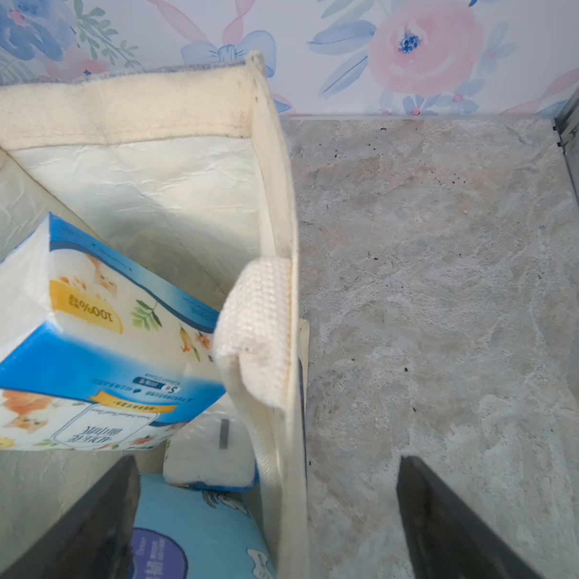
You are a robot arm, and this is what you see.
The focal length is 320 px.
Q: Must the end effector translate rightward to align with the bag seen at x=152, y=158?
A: No.
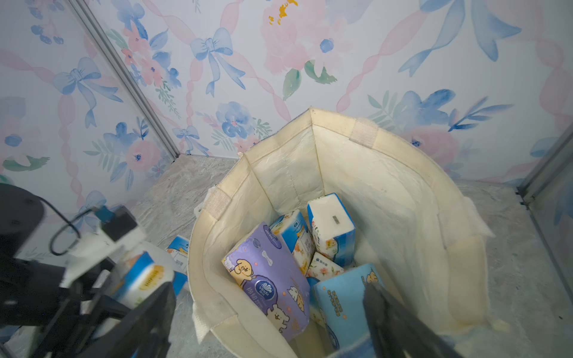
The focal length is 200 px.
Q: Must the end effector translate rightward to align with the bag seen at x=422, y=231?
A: Yes.
